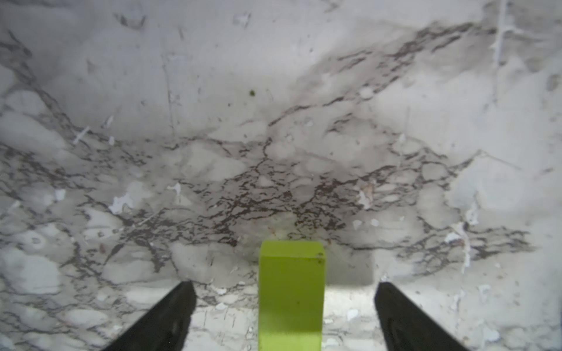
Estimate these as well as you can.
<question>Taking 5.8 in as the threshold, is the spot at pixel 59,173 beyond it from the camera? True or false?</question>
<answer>false</answer>
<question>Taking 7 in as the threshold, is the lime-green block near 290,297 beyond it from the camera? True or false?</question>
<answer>false</answer>
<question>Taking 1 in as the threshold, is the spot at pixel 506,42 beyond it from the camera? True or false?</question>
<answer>true</answer>
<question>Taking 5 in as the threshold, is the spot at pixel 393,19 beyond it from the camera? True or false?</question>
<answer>false</answer>
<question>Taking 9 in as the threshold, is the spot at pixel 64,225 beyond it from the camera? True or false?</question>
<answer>false</answer>
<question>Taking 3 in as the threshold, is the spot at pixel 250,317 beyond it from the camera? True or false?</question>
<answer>true</answer>
